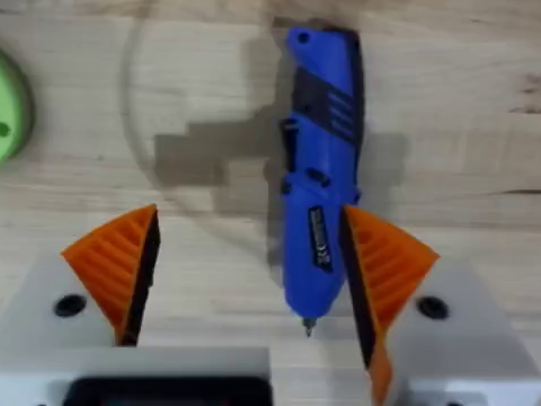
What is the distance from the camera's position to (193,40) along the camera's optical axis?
0.26 metres

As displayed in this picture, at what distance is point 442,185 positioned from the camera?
31.9 cm

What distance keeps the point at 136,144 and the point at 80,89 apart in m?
0.05

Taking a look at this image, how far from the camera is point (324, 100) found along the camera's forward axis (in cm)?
24.9

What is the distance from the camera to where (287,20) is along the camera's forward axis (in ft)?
0.86

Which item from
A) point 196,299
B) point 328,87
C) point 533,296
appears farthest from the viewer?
point 533,296

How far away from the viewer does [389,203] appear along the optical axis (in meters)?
0.32

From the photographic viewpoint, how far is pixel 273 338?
364 millimetres

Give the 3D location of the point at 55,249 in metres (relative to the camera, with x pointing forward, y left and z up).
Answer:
(0.310, 0.167, -0.037)

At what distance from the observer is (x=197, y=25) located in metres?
0.26

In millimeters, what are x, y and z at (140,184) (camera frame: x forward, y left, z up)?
(296, 95, 14)

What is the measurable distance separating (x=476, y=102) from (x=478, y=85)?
11 millimetres

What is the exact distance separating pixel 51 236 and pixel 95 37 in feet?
0.50

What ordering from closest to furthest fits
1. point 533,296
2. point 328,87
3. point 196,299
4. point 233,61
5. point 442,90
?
point 328,87
point 233,61
point 442,90
point 196,299
point 533,296

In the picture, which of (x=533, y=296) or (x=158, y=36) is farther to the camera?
(x=533, y=296)

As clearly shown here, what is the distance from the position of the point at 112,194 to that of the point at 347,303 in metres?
0.21

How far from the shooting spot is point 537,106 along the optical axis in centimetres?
30.2

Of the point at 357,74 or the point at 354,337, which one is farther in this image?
the point at 354,337

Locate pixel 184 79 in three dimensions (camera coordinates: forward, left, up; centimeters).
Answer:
(27.0, 5.8, 8.2)

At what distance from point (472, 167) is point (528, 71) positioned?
72 mm

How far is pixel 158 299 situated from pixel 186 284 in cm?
2.8

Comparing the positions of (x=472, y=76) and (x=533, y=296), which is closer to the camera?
(x=472, y=76)

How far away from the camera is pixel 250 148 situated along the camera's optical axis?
294mm
